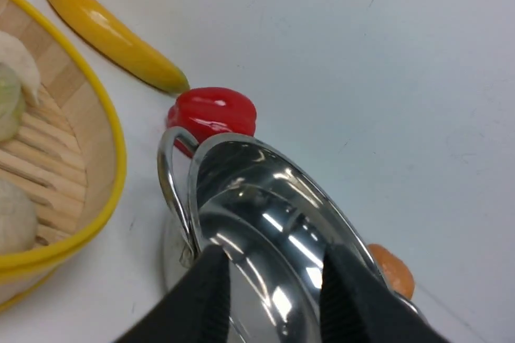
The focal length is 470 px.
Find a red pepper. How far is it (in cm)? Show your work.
Location: (211, 111)
Endpoints: (167, 119), (255, 108)
Apparent span = √((255 - 167)² + (119 - 108)²) = 89 px
Real span ≈ 9.4 cm
Depth = focal length × real span / apparent span = 470 × 9.4 / 89 = 49.6 cm
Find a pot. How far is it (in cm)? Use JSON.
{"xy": [258, 211], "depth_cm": 48.6}
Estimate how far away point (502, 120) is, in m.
0.630
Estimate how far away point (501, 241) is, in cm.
76.3
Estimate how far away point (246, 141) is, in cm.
44.9
